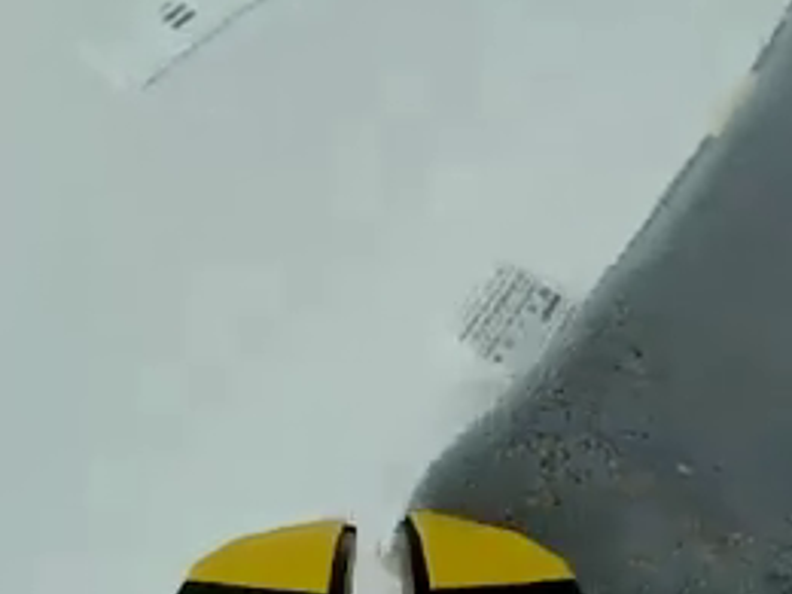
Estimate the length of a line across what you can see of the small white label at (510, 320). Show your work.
Physical span ≈ 2.8 cm
Opposite edges: (485, 355), (541, 279)
Span in the image = √((541 − 485)² + (355 − 279)²) = 94 px
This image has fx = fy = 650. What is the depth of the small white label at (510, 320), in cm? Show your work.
Distance from the camera = focal length × physical span / span in the image = 650 × 2.8 / 94 = 19.4 cm
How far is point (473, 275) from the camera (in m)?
0.19
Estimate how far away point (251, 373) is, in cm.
18.7
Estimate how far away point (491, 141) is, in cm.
21.7
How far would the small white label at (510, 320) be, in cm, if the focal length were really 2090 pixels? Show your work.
Distance from the camera = focal length × physical span / span in the image = 2090 × 2.8 / 94 = 62.3 cm
